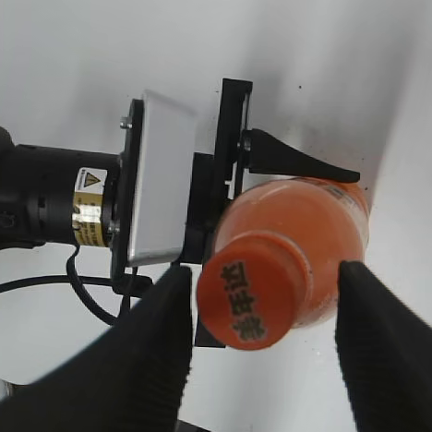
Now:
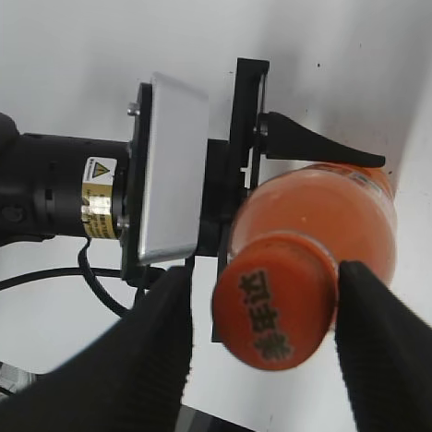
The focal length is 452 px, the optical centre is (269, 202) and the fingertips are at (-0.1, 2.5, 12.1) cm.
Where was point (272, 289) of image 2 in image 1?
[249, 278]
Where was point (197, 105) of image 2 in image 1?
[185, 121]
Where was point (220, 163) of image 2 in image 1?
[205, 176]
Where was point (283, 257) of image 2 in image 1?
[261, 251]
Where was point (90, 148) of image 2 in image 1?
[82, 159]
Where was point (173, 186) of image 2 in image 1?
[161, 194]
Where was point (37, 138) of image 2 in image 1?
[31, 149]
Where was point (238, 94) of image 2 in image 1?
[223, 112]
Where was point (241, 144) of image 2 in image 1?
[225, 158]
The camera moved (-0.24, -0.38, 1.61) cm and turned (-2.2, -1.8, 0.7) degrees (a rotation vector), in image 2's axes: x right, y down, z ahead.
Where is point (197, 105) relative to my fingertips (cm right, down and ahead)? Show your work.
Same point in image 1: (185, 121)
Lens distortion: small
With the camera's turn undone = (185, 121) rotated by (2.2, 1.8, -0.7) degrees = (198, 104)
Parallax in x = 198 − 197 = 1 px, too small to triangulate
Depth ≈ 17.2 cm
Right of the camera = (x − centre x) × depth ÷ focal length = (197 − 269) × 17.2 ÷ 452 = -2.7 cm
Down from the camera = (y − centre y) × depth ÷ focal length = (105 − 202) × 17.2 ÷ 452 = -3.7 cm
From the fingertips = (right, down, depth) − fingertips = (-2.7, -3.7, 17.2) − (-0.1, 2.5, 12.1) = (-2.6, -6.2, 5.1) cm
Between the fingers? no
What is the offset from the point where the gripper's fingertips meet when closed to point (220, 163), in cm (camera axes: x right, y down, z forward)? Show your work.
Same point in image 1: (205, 176)
Lens distortion: small
With the camera's turn undone = (205, 176) rotated by (2.2, 1.8, -0.7) degrees = (219, 159)
Parallax in y = 159 − 163 = -4 px, too small to triangulate
Depth ≈ 23.5 cm
Right of the camera = (x − centre x) × depth ÷ focal length = (220 − 269) × 23.5 ÷ 452 = -2.5 cm
Down from the camera = (y − centre y) × depth ÷ focal length = (163 − 202) × 23.5 ÷ 452 = -2.0 cm
From the fingertips = (right, down, depth) − fingertips = (-2.5, -2.0, 23.5) − (-0.1, 2.5, 12.1) = (-2.4, -4.5, 11.4) cm
Between the fingers? no
